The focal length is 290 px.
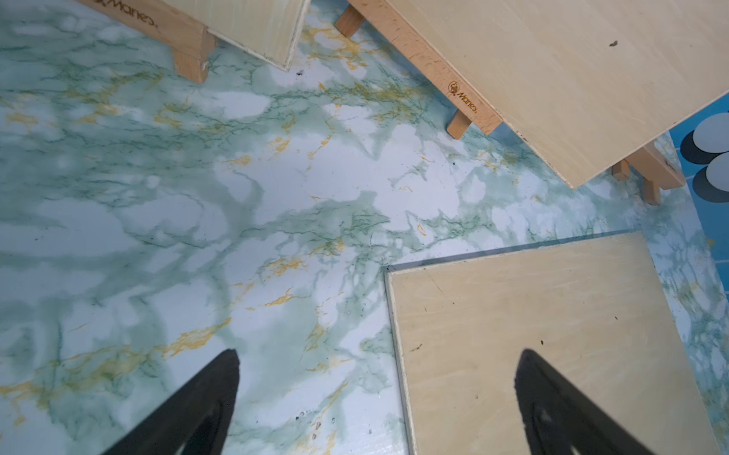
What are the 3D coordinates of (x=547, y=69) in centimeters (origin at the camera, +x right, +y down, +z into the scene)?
(16.9, -13.7, 25.0)

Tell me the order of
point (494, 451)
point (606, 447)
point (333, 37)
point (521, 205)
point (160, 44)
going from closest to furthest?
point (606, 447), point (160, 44), point (494, 451), point (333, 37), point (521, 205)

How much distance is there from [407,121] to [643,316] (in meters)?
0.40

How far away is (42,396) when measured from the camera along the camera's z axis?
0.16 metres

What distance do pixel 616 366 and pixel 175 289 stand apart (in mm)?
457

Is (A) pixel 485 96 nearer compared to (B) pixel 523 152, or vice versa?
(A) pixel 485 96

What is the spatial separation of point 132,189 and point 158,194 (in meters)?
0.01

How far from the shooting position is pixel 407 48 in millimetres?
255

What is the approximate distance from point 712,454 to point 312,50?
66.8 centimetres

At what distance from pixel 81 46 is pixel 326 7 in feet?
0.68

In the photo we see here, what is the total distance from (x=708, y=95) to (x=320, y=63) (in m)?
0.34

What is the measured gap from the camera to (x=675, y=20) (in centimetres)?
20.7

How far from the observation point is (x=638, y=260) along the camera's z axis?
41.1 cm

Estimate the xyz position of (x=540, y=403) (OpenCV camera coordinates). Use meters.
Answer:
(0.050, 0.047, 0.084)

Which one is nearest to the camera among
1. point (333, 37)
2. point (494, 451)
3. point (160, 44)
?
point (160, 44)

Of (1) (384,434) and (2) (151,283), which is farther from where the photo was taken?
(1) (384,434)

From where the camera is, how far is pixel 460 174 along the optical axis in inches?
12.34

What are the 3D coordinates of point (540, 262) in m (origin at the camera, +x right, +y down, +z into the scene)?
(0.200, 0.036, 0.325)

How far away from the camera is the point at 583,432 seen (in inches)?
2.70

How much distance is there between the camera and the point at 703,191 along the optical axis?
580mm

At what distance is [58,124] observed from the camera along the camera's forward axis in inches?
7.10

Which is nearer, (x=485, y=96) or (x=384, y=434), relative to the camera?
(x=384, y=434)

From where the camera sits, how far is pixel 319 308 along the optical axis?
8.80 inches
